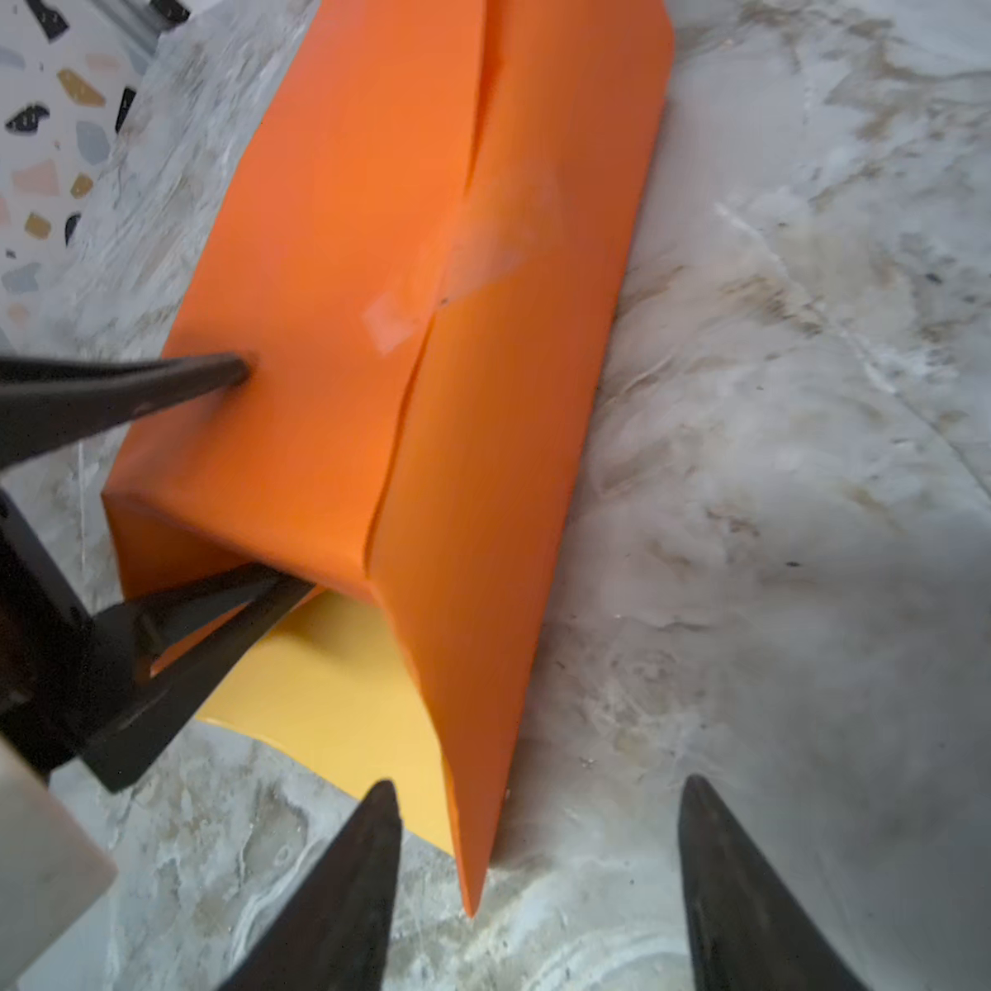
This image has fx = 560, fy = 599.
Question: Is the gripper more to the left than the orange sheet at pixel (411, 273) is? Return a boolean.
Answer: false

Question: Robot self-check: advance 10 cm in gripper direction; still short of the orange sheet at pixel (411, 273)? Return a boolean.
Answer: false

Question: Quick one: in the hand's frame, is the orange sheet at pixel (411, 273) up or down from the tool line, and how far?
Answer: up by 7.2 cm

